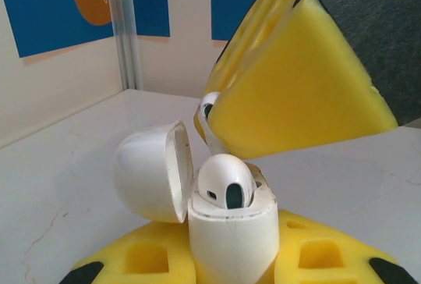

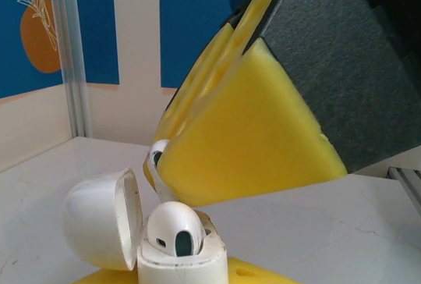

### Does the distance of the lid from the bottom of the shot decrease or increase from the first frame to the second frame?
Decrease

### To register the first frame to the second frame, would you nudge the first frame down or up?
Down

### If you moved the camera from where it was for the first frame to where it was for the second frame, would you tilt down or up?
Up

